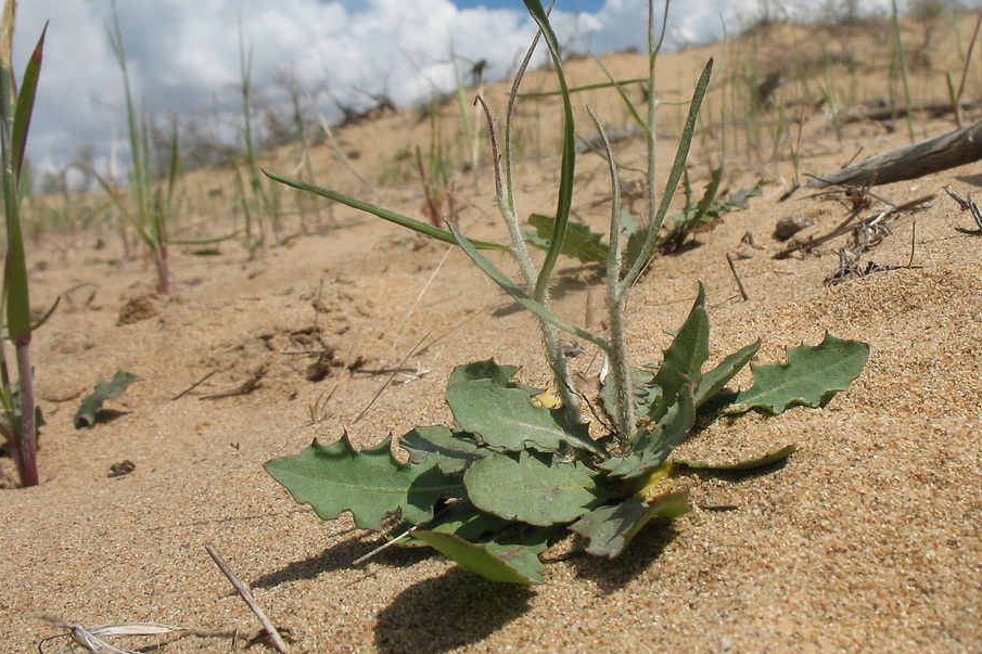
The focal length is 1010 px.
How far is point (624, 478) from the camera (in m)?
0.22
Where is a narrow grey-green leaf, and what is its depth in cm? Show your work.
Pixel: (382, 213)
Endpoints: (262, 170), (504, 248)
Size in the image = √((504 - 262)² + (248 - 170)²) = 254 px
True size ≈ 5.1 cm
Depth = focal length × true size / size in the image = 1010 × 5.1 / 254 = 20.3 cm
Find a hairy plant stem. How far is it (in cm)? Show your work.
Pixel: (619, 297)
Endpoints: (624, 440), (652, 78)
Size in the image = √((652 - 624)² + (440 - 78)²) = 363 px
True size ≈ 8.1 cm
Depth = focal length × true size / size in the image = 1010 × 8.1 / 363 = 22.5 cm
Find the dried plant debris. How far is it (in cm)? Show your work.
Pixel: (97, 645)
Endpoints: (38, 652), (188, 630)
Size in the image = √((188 - 38)² + (652 - 630)²) = 152 px
True size ≈ 3.1 cm
Depth = focal length × true size / size in the image = 1010 × 3.1 / 152 = 20.6 cm
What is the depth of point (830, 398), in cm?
24.8
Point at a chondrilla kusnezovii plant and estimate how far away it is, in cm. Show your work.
Pixel: (536, 444)
Endpoints: (448, 553), (709, 64)
Size in the image = √((709 - 448)² + (553 - 64)²) = 554 px
True size ≈ 12.9 cm
Depth = focal length × true size / size in the image = 1010 × 12.9 / 554 = 23.5 cm
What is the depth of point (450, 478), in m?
0.24
